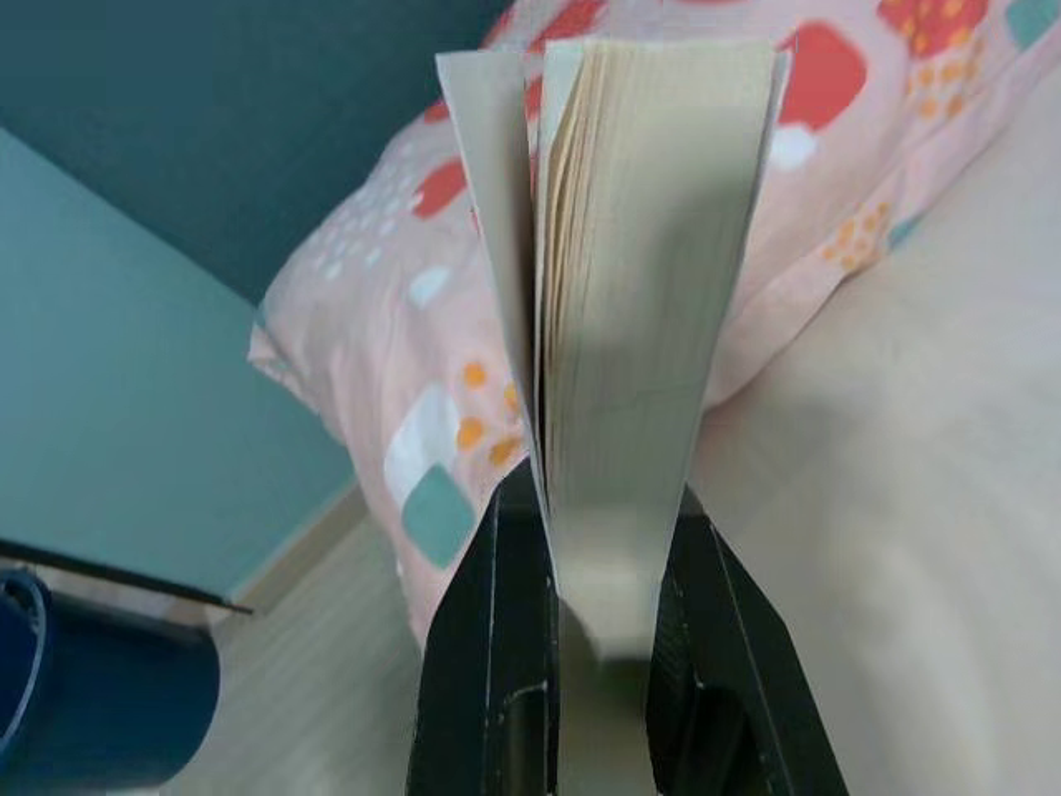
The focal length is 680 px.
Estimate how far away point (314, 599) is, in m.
0.984
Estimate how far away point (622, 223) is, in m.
0.060
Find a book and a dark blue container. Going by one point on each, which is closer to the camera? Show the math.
Book: pixel (614, 244), depth ≈ 6.1 cm
Dark blue container: pixel (108, 692), depth ≈ 85.9 cm
Comparison: 6.1 < 85.9
Closer: book
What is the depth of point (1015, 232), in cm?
34.0
